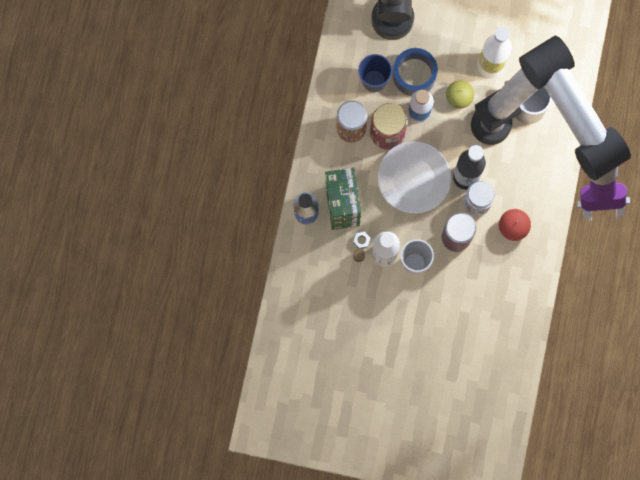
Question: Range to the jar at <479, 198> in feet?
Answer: 10.3 ft.

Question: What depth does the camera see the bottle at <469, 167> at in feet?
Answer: 10.1 ft.

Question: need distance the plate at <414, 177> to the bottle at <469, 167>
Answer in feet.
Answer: 0.6 ft.

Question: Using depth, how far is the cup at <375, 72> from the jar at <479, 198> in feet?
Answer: 1.3 ft.

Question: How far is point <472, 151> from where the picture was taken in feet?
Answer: 9.9 ft.

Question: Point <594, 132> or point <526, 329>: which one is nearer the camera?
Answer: Point <594, 132>.

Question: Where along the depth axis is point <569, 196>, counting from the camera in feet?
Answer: 10.6 ft.

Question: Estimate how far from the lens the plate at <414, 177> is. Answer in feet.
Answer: 10.6 ft.

